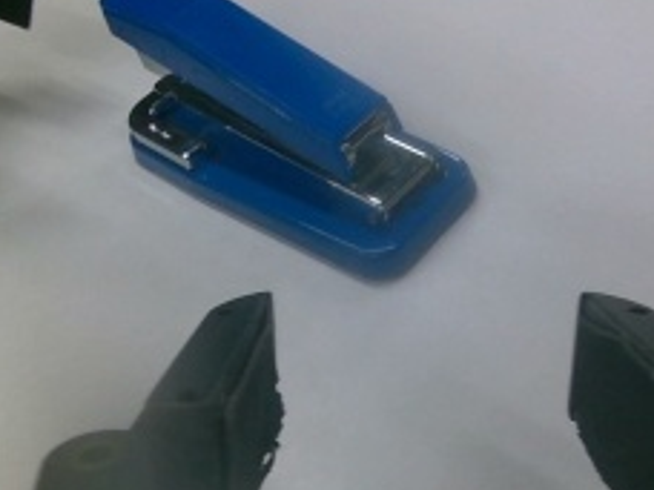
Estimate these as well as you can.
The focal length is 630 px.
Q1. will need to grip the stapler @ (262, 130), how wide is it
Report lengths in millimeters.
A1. 57

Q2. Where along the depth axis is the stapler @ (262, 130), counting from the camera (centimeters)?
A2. 19.5

